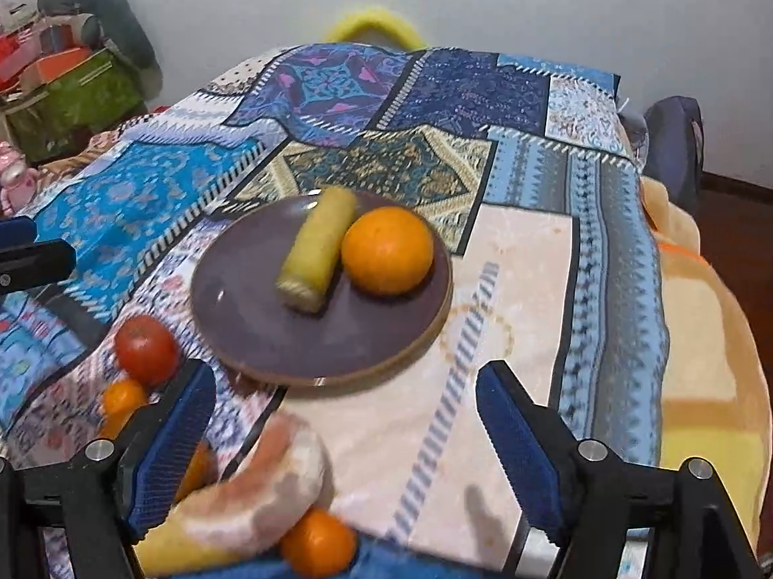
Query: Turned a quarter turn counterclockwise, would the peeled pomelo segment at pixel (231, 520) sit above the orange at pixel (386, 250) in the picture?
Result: no
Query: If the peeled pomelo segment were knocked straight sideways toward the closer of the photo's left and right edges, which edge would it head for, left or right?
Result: left
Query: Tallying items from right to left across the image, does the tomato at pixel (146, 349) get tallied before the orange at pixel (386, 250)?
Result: no
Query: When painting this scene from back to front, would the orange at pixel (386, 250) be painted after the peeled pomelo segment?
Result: no
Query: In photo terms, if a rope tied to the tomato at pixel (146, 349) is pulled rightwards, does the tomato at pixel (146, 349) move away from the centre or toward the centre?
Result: toward the centre
